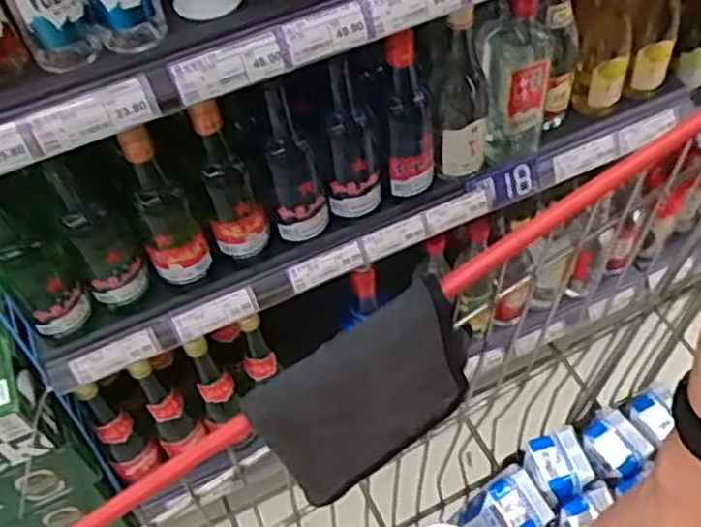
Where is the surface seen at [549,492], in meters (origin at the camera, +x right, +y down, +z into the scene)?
(0.167, 0.192, 0.619)

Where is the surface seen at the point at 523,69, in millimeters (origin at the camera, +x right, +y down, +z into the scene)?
(193, -217, 822)

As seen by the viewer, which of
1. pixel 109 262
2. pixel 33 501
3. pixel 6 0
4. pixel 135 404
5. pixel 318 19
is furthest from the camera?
pixel 135 404

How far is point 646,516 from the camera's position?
49.6cm

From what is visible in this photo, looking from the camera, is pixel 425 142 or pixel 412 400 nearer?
pixel 412 400

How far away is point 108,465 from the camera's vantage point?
1019 millimetres

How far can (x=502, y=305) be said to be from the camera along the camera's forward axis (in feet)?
3.77

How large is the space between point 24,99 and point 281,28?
21.5 centimetres

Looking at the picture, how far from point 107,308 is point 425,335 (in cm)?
53.2

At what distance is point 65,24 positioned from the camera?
576 millimetres

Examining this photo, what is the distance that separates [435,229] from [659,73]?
36.4cm

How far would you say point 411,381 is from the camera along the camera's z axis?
43.9 cm

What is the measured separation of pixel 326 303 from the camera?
1019 millimetres

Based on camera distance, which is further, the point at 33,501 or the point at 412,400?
the point at 33,501

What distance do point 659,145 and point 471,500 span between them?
37.7cm

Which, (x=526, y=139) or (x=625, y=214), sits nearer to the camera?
(x=526, y=139)

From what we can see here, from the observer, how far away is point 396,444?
0.49m

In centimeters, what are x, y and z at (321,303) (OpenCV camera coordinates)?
(-3.9, 5.5, 101.7)

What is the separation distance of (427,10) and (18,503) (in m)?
0.79

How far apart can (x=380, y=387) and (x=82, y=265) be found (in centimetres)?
48.1

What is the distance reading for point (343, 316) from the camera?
1.04 m

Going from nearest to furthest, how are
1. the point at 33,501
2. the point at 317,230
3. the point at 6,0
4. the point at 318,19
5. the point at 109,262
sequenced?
1. the point at 6,0
2. the point at 318,19
3. the point at 109,262
4. the point at 317,230
5. the point at 33,501

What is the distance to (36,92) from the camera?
59.1 centimetres
